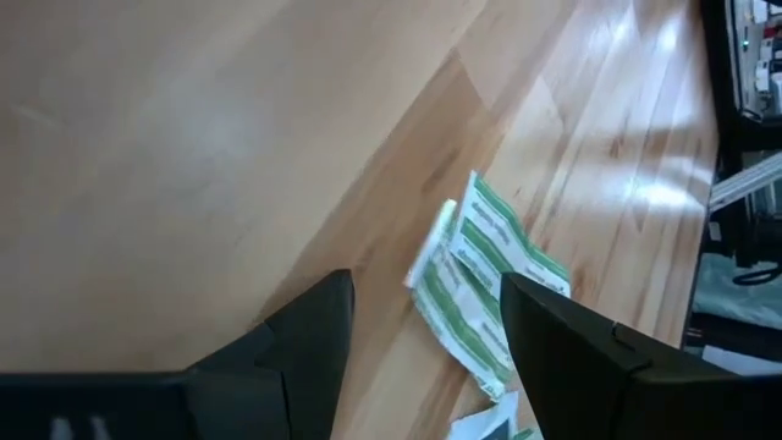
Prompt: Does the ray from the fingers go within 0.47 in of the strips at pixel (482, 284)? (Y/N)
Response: N.

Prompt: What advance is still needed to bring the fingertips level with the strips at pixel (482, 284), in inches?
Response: 1.3 in.

